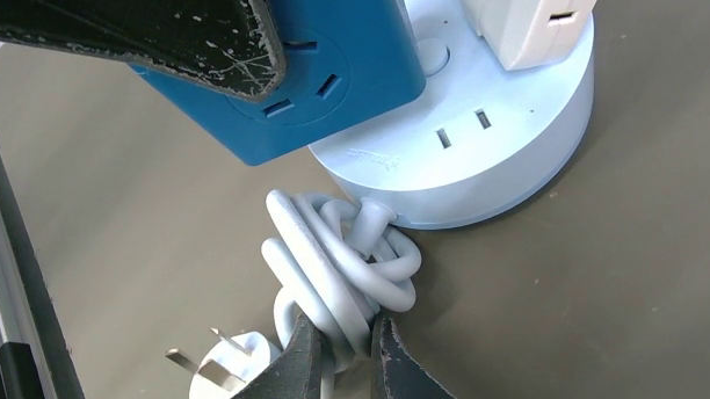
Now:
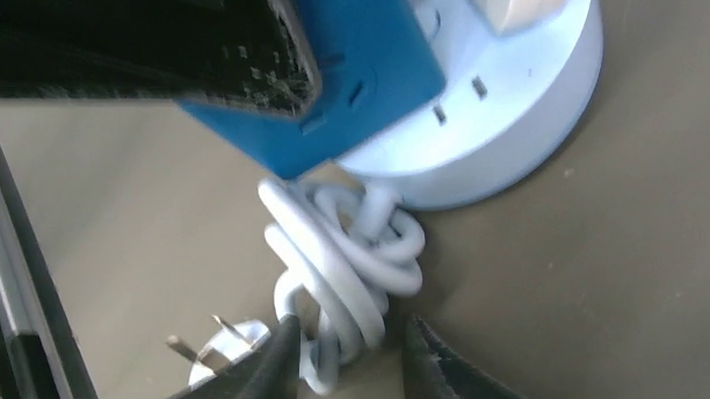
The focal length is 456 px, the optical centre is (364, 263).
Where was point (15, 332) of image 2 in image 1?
[5, 341]
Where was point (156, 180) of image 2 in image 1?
[159, 195]
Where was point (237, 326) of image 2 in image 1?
[235, 338]
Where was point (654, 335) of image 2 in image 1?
[637, 355]
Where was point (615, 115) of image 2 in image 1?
[601, 151]
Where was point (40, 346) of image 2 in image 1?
[30, 356]
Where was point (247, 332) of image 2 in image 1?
[245, 344]
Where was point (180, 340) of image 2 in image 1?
[179, 351]
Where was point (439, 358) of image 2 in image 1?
on the gripper
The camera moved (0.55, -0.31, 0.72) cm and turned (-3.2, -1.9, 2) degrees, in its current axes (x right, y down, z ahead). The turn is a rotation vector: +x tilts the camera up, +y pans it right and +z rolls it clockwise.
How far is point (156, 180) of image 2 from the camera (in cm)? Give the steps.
In image 1: (159, 195)
Lens distortion: small
With the camera's turn undone = (159, 195) rotated by (3.2, 1.9, -2) degrees = (172, 177)
Disparity in x = 172 - 156 = 16 px
Pixels from centre = 172 - 364 = -192 px
Depth = (focal length * move right - pixels from centre * move ahead) / disparity = (456 * 0.55 - (-192) * 0.72) / 16 = (250.8 - (-138.24)) / 16 = 389.04 / 16 = 24.3 cm
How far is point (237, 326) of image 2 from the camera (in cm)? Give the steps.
In image 1: (235, 338)
Lens distortion: small
With the camera's turn undone = (235, 338) rotated by (3.2, 1.9, -2) degrees = (254, 316)
Disparity in x = 254 - 237 = 17 px
Pixels from centre = 254 - 364 = -110 px
Depth = (focal length * move right - pixels from centre * move ahead) / disparity = (456 * 0.55 - (-110) * 0.72) / 17 = (250.8 - (-79.2)) / 17 = 330 / 17 = 19.4 cm
